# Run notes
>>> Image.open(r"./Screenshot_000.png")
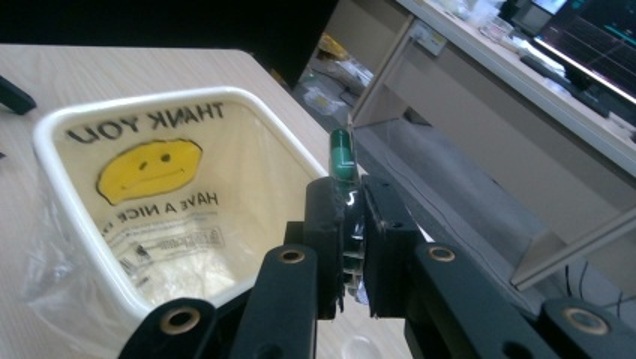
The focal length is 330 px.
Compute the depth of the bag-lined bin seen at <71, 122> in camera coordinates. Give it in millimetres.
~197 millimeters.
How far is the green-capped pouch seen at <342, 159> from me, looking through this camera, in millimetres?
~120 millimeters.
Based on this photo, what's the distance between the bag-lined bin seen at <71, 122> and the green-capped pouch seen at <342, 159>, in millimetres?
~179 millimeters.
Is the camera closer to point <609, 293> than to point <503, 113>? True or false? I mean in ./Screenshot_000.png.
False.
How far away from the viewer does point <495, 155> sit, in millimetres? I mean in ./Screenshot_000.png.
~1423 millimeters.
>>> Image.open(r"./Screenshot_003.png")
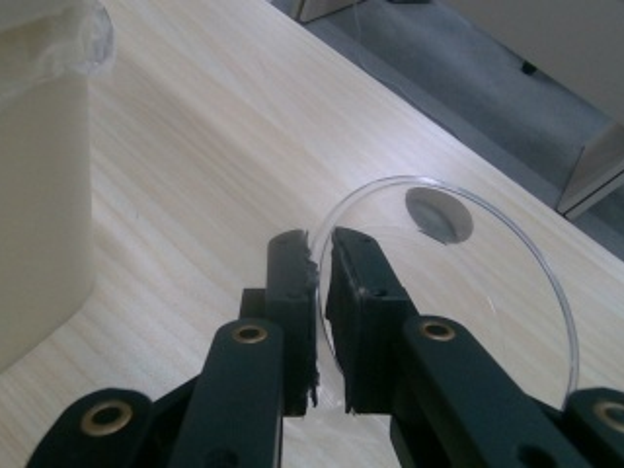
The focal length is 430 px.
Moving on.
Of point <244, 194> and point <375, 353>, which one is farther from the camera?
Point <244, 194>.
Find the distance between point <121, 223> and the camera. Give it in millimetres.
~199 millimeters.
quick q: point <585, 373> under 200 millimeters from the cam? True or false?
False.
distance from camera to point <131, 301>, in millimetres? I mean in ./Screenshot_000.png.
~140 millimeters.
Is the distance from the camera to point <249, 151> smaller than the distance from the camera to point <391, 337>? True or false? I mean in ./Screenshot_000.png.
True.
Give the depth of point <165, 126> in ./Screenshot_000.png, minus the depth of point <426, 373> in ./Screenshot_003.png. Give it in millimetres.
191 millimeters.
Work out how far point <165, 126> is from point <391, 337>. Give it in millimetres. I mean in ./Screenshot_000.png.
~308 millimeters.
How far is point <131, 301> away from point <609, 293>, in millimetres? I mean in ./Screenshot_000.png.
~2395 millimeters.
